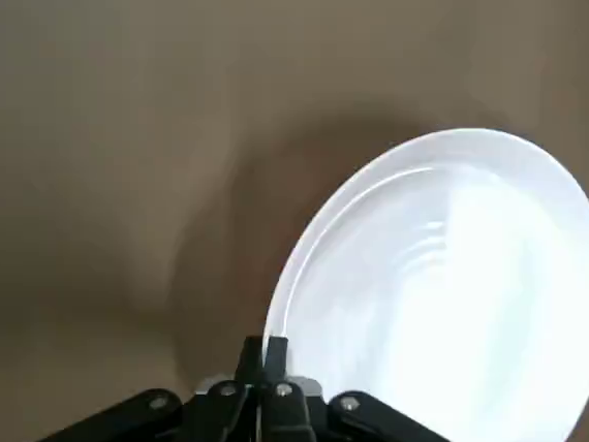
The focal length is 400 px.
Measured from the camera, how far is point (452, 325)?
188 millimetres

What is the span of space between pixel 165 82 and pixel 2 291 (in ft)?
0.330

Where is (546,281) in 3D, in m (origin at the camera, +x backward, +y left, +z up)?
(-0.194, -0.122, -0.029)

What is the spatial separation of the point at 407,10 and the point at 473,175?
0.273ft

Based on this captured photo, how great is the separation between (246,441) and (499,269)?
0.464 feet

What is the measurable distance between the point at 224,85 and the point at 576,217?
164 mm

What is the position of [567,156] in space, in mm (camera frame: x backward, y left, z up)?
(-229, -155, 37)

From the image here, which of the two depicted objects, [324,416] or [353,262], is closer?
[324,416]

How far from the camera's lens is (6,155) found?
0.142m

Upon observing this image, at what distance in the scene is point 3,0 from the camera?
5.39 inches

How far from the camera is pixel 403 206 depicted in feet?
0.551

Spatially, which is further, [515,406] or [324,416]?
[515,406]

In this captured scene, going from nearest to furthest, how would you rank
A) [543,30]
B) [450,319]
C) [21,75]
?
[21,75] < [450,319] < [543,30]

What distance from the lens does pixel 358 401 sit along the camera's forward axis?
101 millimetres

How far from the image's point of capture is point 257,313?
180mm

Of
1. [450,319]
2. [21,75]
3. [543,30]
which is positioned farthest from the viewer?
[543,30]

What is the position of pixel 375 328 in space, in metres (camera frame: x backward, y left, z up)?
(-0.174, -0.035, -0.047)

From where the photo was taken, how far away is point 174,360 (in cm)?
16.9

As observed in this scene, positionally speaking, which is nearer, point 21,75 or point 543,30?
point 21,75

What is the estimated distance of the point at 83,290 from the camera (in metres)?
0.155

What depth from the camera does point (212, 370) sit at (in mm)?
175

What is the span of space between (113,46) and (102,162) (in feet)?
0.143

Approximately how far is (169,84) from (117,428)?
12.3cm
